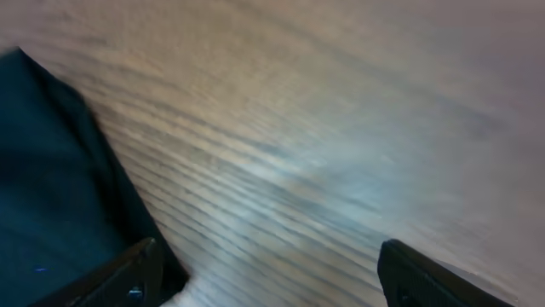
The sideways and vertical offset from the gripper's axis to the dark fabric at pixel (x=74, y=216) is 0.144 meters to the left and 0.055 meters down.
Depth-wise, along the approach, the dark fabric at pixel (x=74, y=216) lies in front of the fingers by 0.091 meters.
